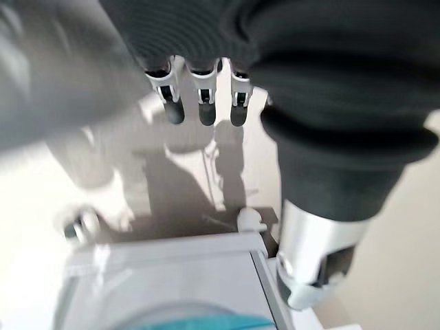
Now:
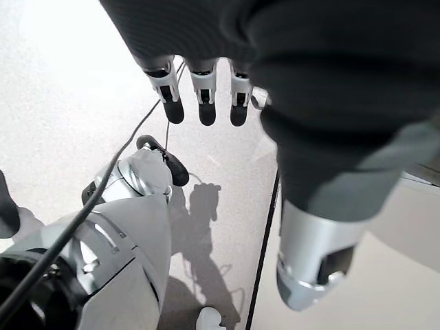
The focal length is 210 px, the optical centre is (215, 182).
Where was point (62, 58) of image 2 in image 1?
out of view
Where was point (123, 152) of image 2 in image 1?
hidden
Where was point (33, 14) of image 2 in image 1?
out of view
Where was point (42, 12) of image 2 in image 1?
out of view
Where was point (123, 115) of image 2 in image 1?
out of view
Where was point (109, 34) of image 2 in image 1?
out of view
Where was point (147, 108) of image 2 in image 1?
out of view
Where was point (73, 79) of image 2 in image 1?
out of view
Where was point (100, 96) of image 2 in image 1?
out of view
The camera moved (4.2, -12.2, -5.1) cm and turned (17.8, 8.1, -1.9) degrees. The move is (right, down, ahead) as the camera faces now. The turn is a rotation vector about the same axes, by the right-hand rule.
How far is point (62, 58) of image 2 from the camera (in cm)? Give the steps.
Match in image 1: out of view, so can't triangulate
Depth by eye ≈ 58.2 cm
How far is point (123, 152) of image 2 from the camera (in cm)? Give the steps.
Match in image 1: hidden, so can't triangulate
Depth by eye ≈ 66.9 cm
